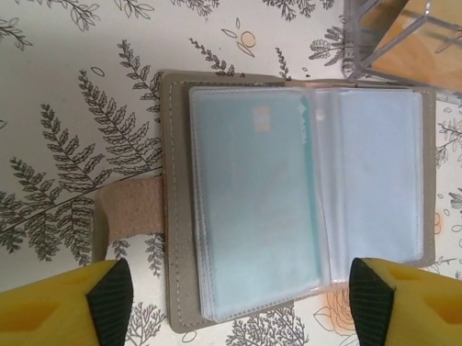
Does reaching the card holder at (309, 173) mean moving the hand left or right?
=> Right
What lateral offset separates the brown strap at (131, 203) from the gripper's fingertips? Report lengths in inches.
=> Left 1.6 inches
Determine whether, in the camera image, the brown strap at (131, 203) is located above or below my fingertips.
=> Above
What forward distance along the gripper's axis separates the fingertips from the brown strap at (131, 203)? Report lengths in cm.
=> 4.4 centimetres
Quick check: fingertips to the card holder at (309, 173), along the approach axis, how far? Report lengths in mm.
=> 73 millimetres
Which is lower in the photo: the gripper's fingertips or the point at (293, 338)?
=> The point at (293, 338)
